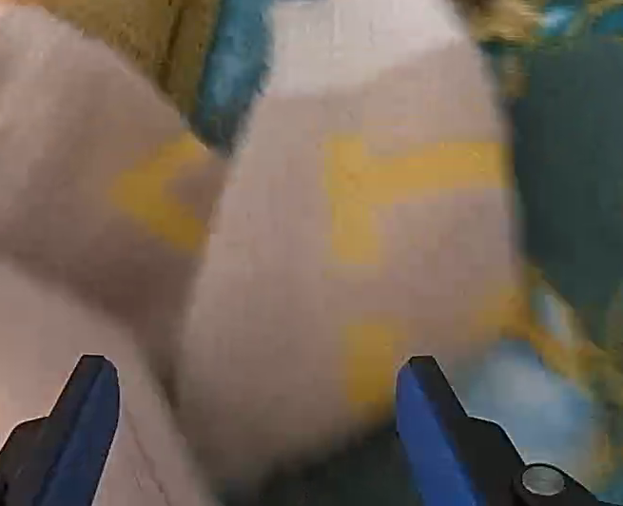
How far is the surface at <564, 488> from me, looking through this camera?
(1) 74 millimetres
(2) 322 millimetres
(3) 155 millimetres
1
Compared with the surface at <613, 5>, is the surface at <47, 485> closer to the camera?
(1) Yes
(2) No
1
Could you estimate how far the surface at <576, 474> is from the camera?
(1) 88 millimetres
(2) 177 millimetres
2
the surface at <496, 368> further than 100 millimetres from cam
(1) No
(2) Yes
2
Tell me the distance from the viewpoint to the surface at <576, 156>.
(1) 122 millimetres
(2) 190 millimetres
2
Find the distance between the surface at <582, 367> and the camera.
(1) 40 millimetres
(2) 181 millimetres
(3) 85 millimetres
2
